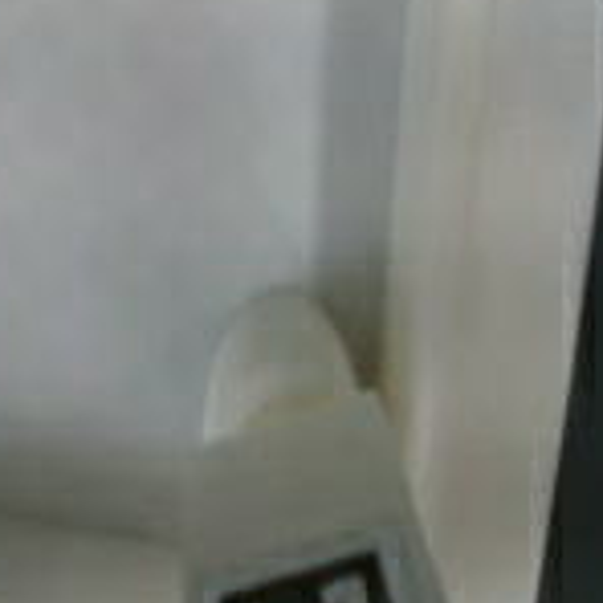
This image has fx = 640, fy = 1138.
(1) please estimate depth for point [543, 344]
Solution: 11.1 cm
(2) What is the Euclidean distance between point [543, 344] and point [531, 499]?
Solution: 1.6 cm
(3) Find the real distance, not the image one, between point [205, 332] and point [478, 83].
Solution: 6.1 cm
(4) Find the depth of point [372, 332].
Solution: 13.5 cm
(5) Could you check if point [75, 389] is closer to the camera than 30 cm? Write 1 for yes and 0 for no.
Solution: 1
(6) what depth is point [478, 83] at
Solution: 10.3 cm
